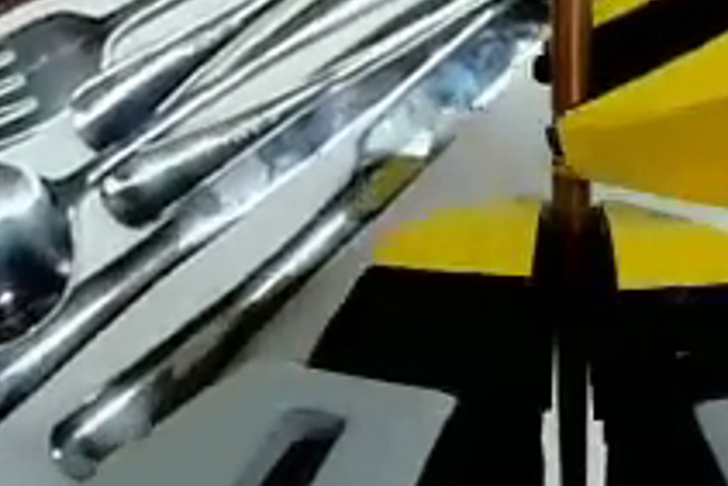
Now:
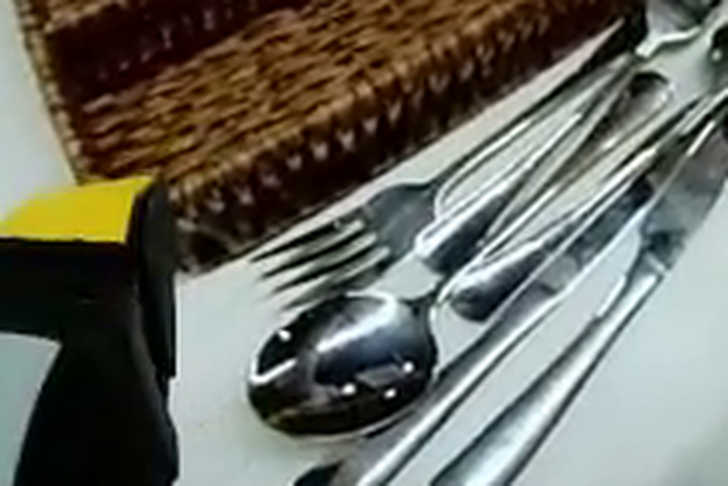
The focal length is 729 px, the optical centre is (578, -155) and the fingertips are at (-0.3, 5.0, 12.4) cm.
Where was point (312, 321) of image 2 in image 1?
out of view
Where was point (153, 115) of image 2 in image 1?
out of view
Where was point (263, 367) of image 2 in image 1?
out of view
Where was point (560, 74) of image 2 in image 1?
out of view
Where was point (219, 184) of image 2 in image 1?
out of view
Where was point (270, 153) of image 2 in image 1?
out of view
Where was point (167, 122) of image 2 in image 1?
out of view
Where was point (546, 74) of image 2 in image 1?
out of view
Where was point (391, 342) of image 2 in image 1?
[18, 239]
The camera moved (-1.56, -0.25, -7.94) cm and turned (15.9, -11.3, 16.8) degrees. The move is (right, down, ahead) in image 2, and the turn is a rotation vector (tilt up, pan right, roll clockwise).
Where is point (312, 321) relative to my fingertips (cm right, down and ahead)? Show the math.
Match in image 1: out of view, so can't triangulate
Depth by eye ≈ 16.7 cm
Right of the camera ≈ -7.6 cm
Down from the camera ≈ 13.7 cm
From the fingertips = (right, down, depth) - fingertips = (-7.6, 13.7, 16.7) - (-0.3, 5.0, 12.4) = (-7.3, 8.7, 4.3) cm
Between the fingers? no
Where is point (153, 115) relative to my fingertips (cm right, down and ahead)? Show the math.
Match in image 1: out of view, so can't triangulate
Depth by eye ≈ 22.0 cm
Right of the camera ≈ -15.5 cm
Down from the camera ≈ 9.8 cm
From the fingertips = (right, down, depth) - fingertips = (-15.5, 9.8, 22.0) - (-0.3, 5.0, 12.4) = (-15.2, 4.8, 9.6) cm
Between the fingers? no
